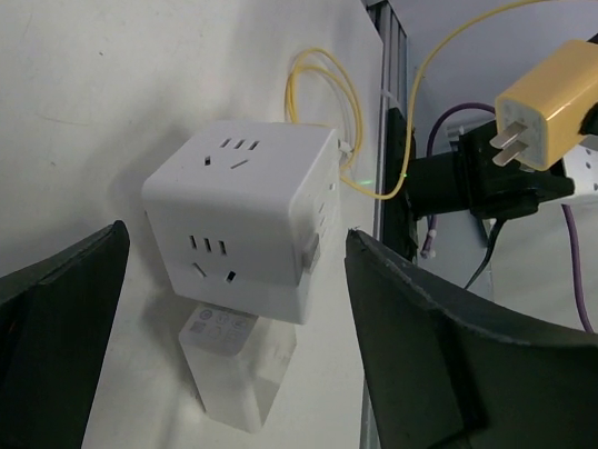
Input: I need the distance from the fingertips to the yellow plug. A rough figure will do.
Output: approximately 0.14 metres
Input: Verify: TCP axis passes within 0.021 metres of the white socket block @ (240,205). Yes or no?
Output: yes
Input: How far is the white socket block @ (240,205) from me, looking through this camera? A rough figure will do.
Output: approximately 0.15 metres
